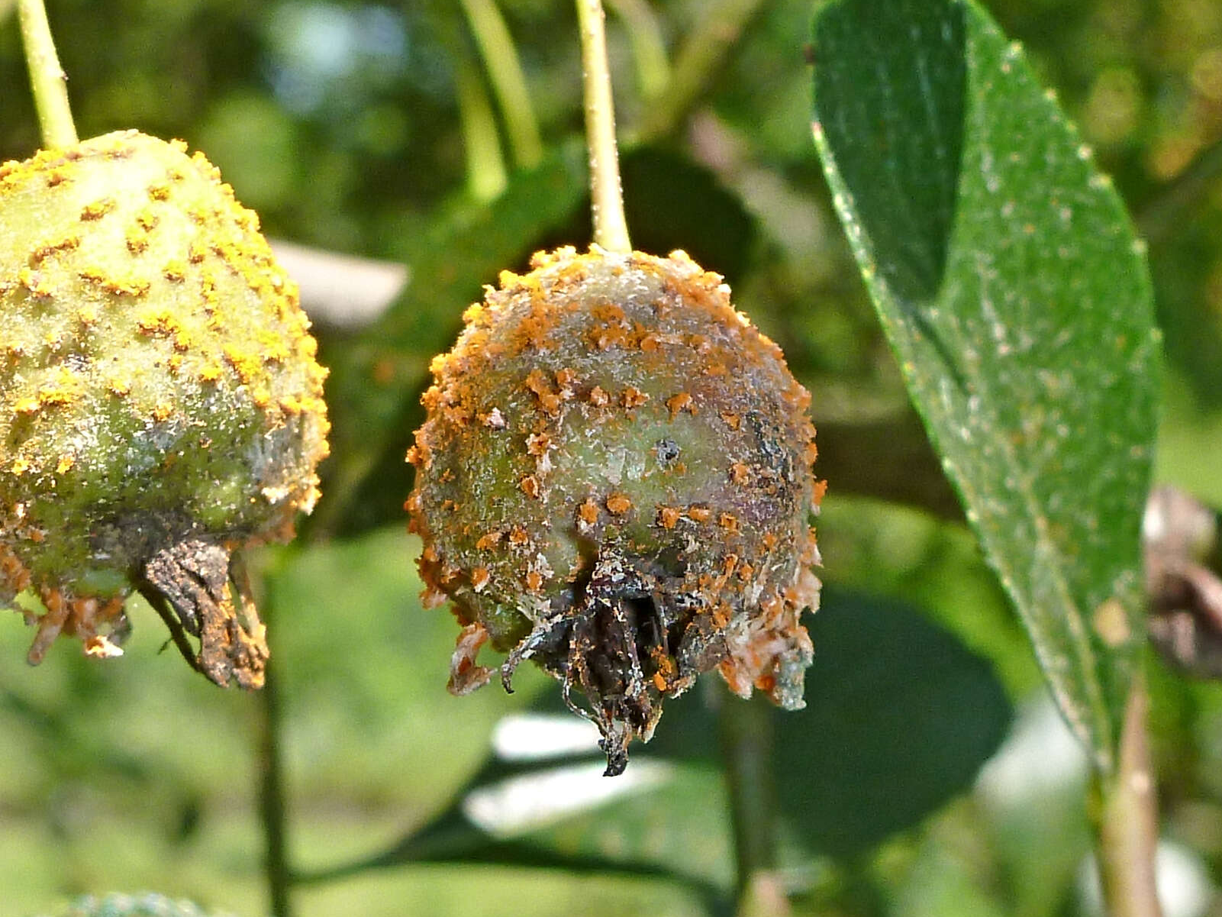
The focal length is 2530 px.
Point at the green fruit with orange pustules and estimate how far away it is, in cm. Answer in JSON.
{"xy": [619, 487], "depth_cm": 7.6}
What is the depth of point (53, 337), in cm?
7.8
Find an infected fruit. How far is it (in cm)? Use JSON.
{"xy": [124, 394], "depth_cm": 7.8}
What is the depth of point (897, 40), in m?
0.089
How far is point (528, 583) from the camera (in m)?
0.077
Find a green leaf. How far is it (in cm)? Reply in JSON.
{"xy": [1002, 311], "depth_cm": 9.0}
